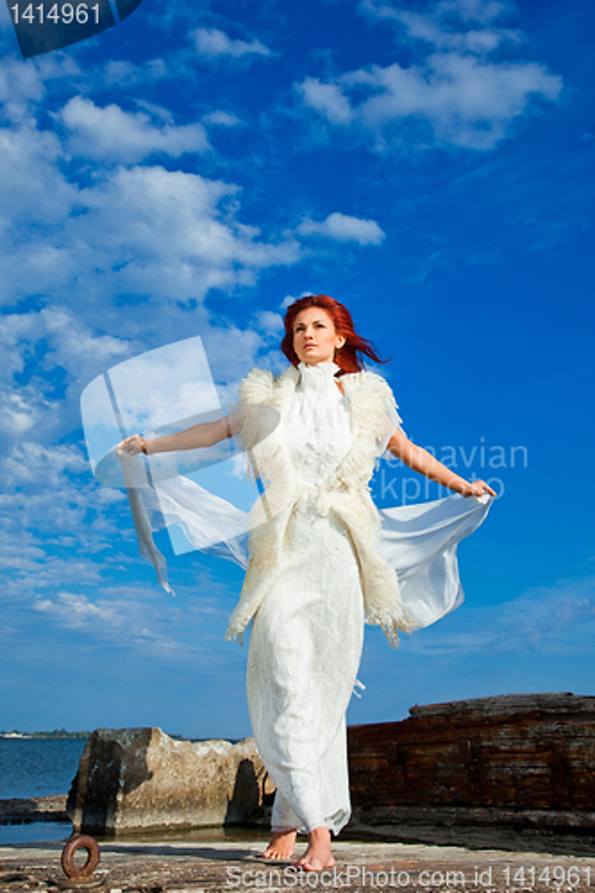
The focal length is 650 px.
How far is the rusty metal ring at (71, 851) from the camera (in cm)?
194.1
